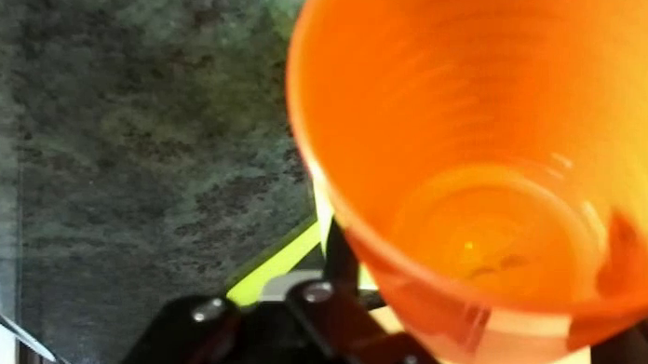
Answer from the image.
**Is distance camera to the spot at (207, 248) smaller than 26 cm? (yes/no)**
No

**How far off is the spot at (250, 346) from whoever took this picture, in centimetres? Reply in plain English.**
The distance between the lens and the spot at (250, 346) is 11.6 cm.

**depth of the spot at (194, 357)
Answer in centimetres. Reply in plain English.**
The spot at (194, 357) appears at a camera distance of 10.4 cm.

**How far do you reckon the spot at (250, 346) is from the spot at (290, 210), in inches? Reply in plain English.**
The spot at (250, 346) and the spot at (290, 210) are 9.6 in apart.

